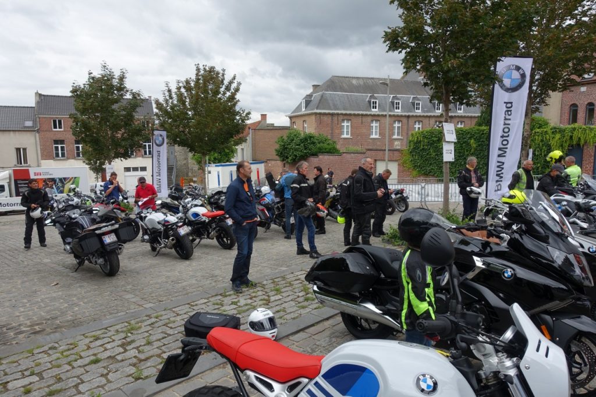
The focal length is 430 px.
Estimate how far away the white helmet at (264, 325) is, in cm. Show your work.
Edge pixels: (262, 307), (262, 336)
Physical size: about 18.2 cm
Size in the image = 336 - 307 = 29 px
Distance = focal length * physical size / size in the image = 430 * 18.2 / 29 = 269.9 cm
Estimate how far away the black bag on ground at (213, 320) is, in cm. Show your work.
Edge pixels: (183, 325), (241, 325)
Physical size: about 33.5 cm
Size in the image = 241 - 183 = 58 px
Distance = focal length * physical size / size in the image = 430 * 33.5 / 58 = 248.4 cm
